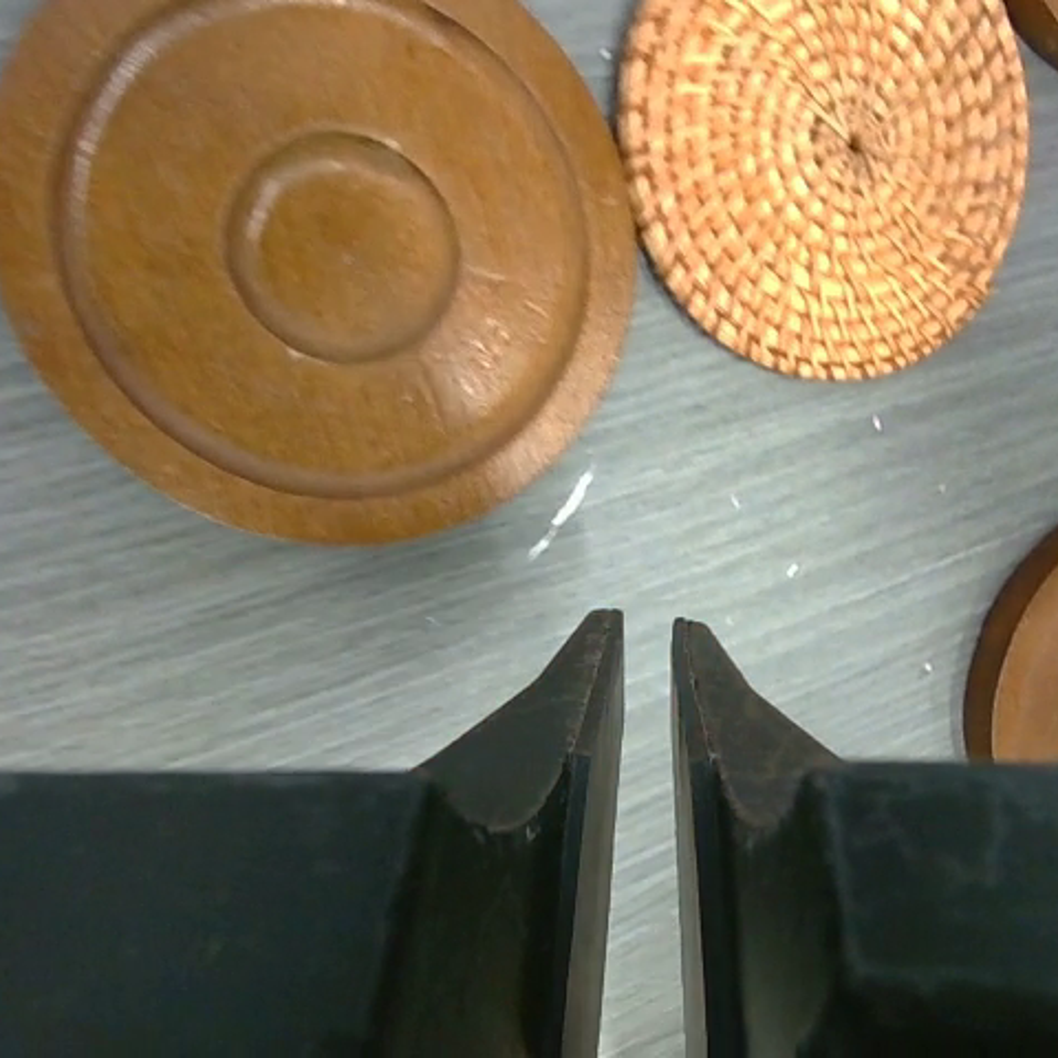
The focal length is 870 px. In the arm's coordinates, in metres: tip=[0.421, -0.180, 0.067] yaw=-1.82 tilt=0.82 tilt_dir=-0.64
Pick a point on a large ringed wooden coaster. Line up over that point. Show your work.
Large ringed wooden coaster: pixel (303, 254)
Where the gripper would land: (564, 579)
Error right in the picture ≈ -0.052 m
Error up in the picture ≈ 0.065 m
Picture right, in the arm's axes = (cos(yaw), sin(yaw)) = (cos(-1.82), sin(-1.82)) = (-0.247, -0.969)
Picture up, in the arm's axes = (-sin(yaw), cos(yaw)) = (0.969, -0.247)
Move = error right × picture right + error up × picture up = -0.052 × (-0.247, -0.969) + 0.065 × (0.969, -0.247) = (0.076, 0.034) m
New position = tip + move = (0.421, -0.180) + (0.076, 0.034) = (0.497, -0.146) m
Distance to move = √(0.076² + 0.034²) = 0.083 m
Already lined up (within 0.02 m)? 0.083 ≥ 0.02, so no
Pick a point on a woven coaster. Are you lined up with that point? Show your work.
Woven coaster: pixel (825, 177)
Where the gripper would land: (564, 579)
Error right in the picture ≈ 0.057 m
Error up in the picture ≈ 0.090 m
Picture right, in the arm's axes = (cos(yaw), sin(yaw)) = (cos(-1.82), sin(-1.82)) = (-0.247, -0.969)
Picture up, in the arm's axes = (-sin(yaw), cos(yaw)) = (0.969, -0.247)
Move = error right × picture right + error up × picture up = 0.057 × (-0.247, -0.969) + 0.090 × (0.969, -0.247) = (0.073, -0.077) m
New position = tip + move = (0.421, -0.180) + (0.073, -0.077) = (0.494, -0.257) m
Distance to move = √(0.073² + (-0.077)²) = 0.106 m
Lined up (within 0.02 m)? 0.106 ≥ 0.02, so no
